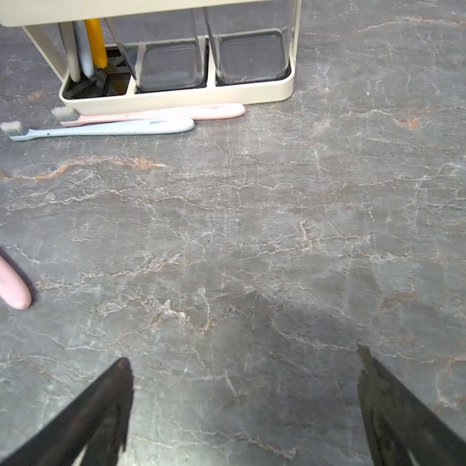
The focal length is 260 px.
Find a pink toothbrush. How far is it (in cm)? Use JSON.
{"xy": [66, 115], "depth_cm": 25.2}
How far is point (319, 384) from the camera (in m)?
0.16
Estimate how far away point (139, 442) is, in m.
0.15
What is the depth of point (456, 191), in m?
0.20
